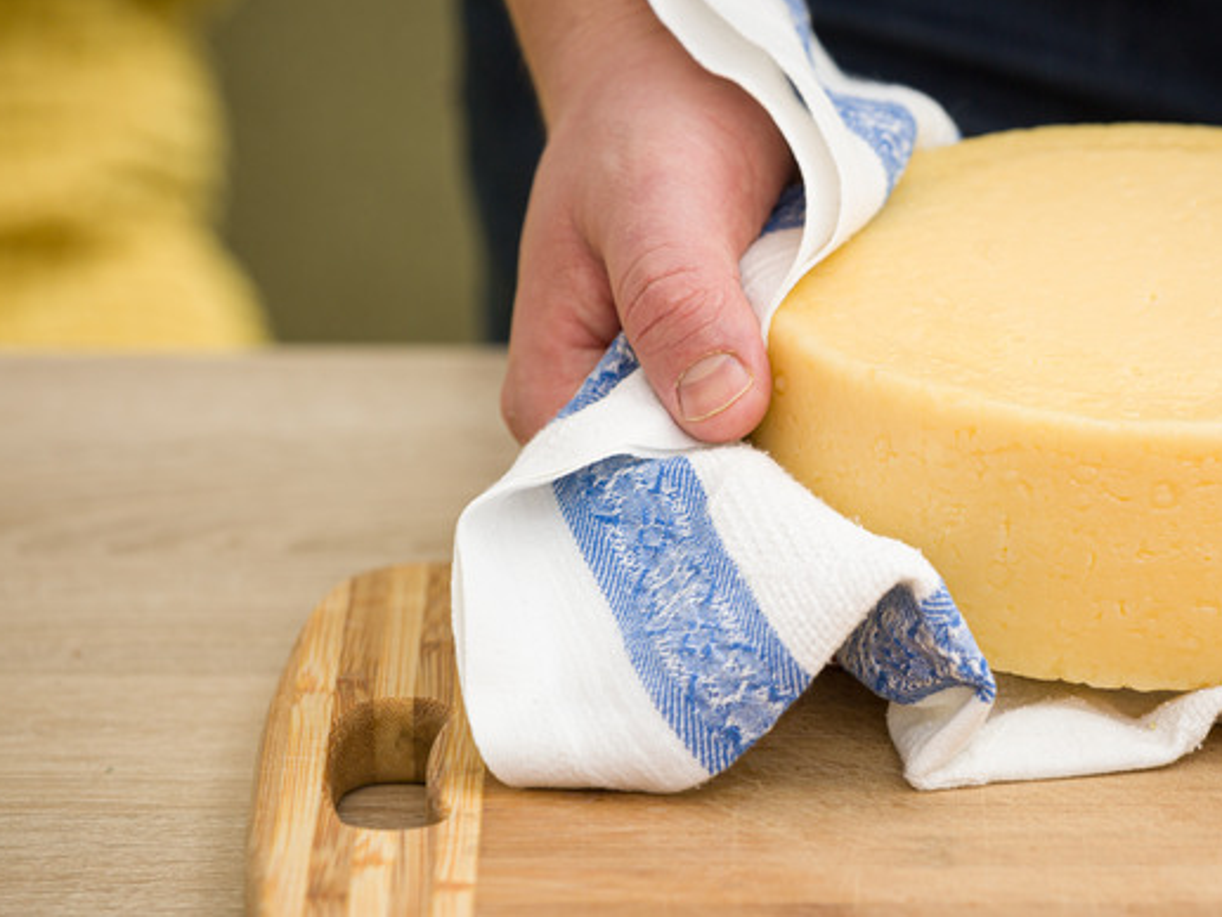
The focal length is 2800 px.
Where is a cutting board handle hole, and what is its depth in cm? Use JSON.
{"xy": [386, 764], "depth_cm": 87.7}
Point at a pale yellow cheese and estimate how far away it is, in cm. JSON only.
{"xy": [1154, 395], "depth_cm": 81.9}
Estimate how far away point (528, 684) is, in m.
0.827
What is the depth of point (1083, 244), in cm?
89.4
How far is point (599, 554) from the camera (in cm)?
84.5
